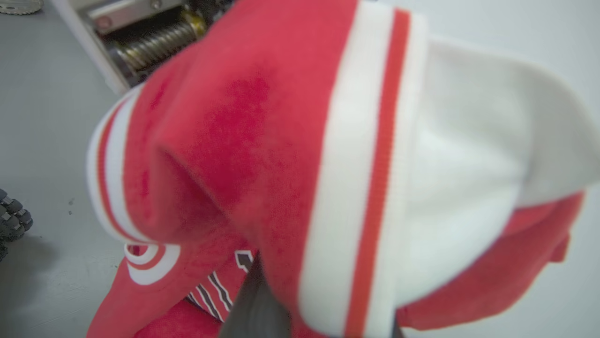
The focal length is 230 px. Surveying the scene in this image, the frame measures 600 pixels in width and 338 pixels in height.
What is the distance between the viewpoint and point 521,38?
342 millimetres

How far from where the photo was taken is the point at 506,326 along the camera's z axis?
0.36m

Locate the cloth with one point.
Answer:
(365,155)

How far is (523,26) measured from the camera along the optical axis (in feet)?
1.13
